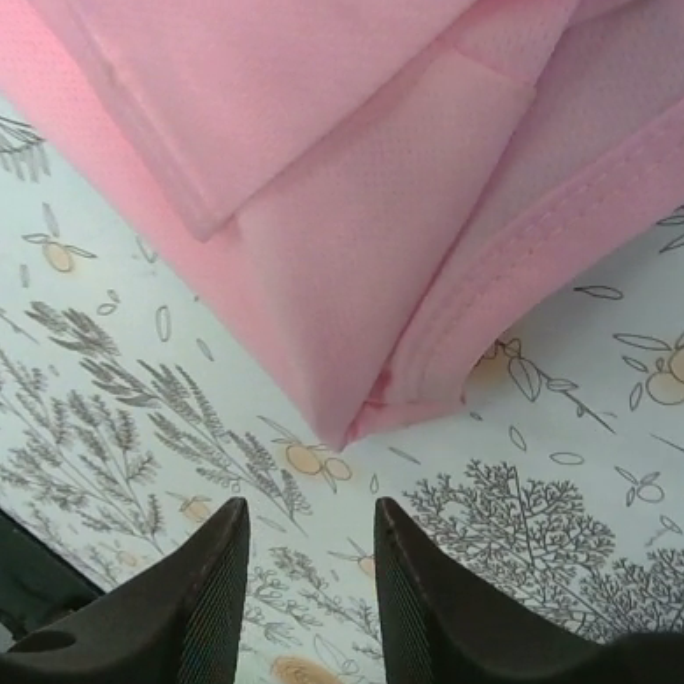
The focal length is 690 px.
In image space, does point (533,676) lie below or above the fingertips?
In the camera image, point (533,676) is below the fingertips.
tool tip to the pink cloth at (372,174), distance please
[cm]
Distance from the claw tips to the pink cloth is estimated at 7.0 centimetres.
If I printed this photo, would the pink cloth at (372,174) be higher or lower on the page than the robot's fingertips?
In the photo, the pink cloth at (372,174) appears higher than the robot's fingertips.
